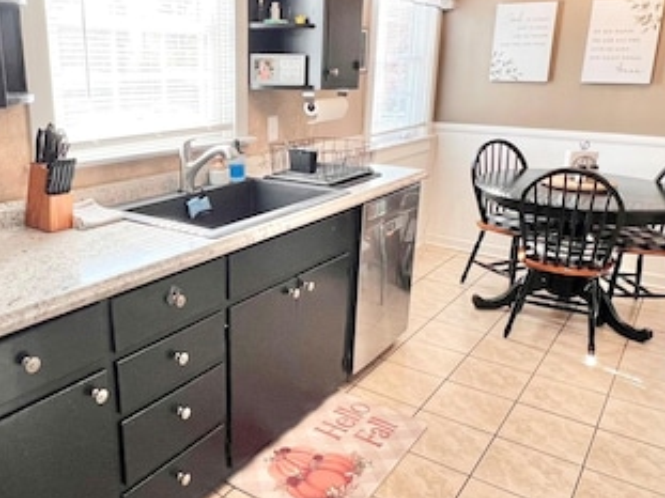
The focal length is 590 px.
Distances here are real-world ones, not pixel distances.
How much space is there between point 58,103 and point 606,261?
2.63m

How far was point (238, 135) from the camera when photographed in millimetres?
2616

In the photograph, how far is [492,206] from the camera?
374cm

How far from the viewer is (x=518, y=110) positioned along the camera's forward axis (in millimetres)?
4325

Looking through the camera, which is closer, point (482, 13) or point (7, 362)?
point (7, 362)

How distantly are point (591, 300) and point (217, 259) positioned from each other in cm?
222

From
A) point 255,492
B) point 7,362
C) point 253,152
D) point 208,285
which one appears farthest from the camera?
point 253,152

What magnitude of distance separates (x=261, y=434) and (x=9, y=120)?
4.38 feet

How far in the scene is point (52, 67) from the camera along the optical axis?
71.1 inches

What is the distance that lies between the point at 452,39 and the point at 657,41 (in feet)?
4.14

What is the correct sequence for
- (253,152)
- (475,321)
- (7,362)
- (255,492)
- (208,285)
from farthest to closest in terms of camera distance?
(475,321), (253,152), (255,492), (208,285), (7,362)

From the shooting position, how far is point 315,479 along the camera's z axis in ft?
6.77

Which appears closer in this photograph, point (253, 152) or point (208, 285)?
point (208, 285)

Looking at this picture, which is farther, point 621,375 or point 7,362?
point 621,375

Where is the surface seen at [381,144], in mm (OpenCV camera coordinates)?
(289, -685, 3888)

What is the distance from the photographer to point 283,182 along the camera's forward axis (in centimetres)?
242

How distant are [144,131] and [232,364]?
0.99 meters

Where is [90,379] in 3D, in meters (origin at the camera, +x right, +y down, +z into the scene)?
(-0.58, 0.31, 1.33)

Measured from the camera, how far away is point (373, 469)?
2.15 meters

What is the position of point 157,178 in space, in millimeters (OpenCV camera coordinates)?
(-681, -271, 2173)

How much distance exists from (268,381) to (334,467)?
0.40 m

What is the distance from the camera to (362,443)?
2280mm

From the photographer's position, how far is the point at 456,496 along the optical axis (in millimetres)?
2060
